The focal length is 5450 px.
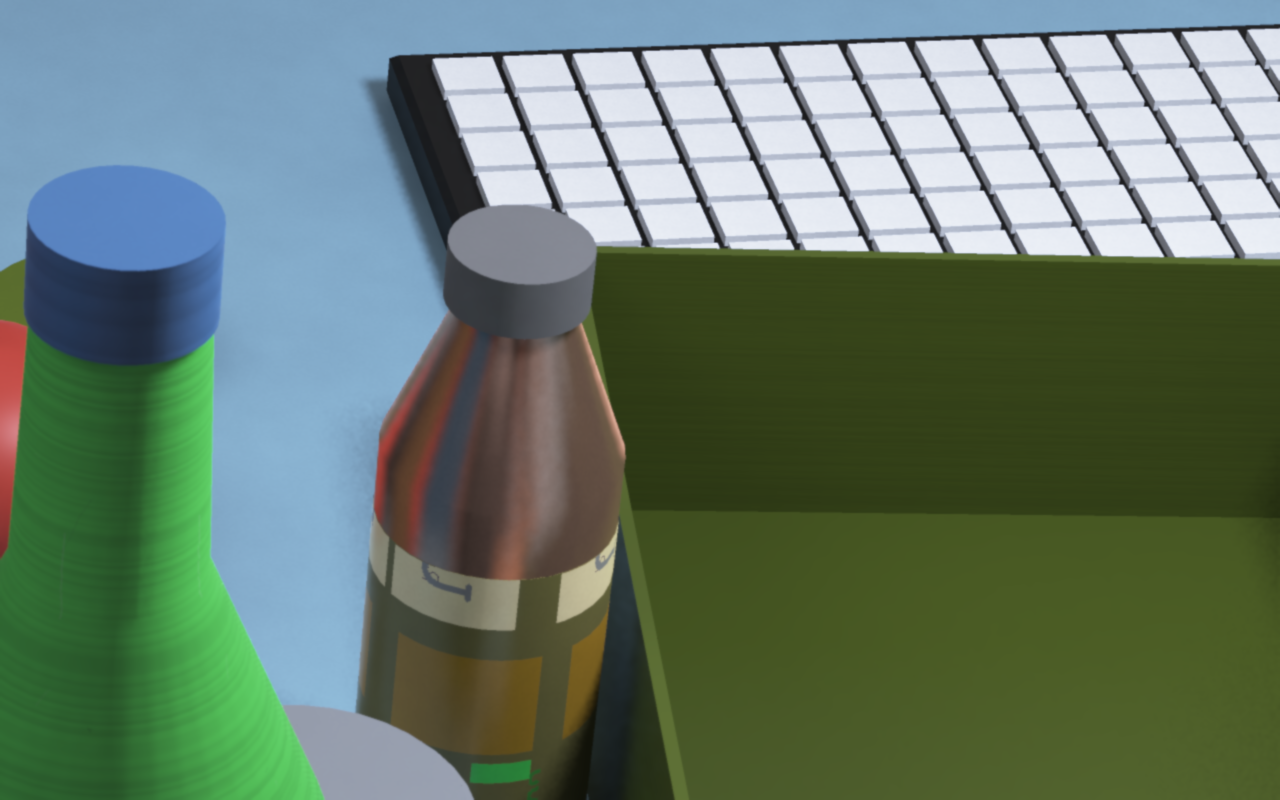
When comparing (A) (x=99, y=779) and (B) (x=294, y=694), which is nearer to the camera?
(A) (x=99, y=779)

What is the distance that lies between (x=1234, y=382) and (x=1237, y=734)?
0.313ft

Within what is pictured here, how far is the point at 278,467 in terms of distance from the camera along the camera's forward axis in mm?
1303

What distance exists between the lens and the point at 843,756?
48.21 inches

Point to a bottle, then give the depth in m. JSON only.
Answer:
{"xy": [498, 518], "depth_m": 1.100}

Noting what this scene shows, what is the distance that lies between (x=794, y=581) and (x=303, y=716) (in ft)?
0.899

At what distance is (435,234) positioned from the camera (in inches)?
54.98

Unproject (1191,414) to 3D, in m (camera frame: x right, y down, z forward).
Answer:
(0.132, 0.003, 1.300)

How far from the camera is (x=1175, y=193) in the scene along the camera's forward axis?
1.416 m

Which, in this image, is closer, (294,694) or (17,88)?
(294,694)

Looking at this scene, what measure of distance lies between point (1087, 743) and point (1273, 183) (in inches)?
9.45

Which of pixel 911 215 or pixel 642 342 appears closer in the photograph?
pixel 642 342

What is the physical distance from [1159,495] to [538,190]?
0.185 metres

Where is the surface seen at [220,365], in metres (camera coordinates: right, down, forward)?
(-0.103, -0.008, 1.337)

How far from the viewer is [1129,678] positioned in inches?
49.60

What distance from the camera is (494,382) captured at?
1094mm

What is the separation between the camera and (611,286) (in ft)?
4.135

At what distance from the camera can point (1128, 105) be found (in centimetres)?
145.4
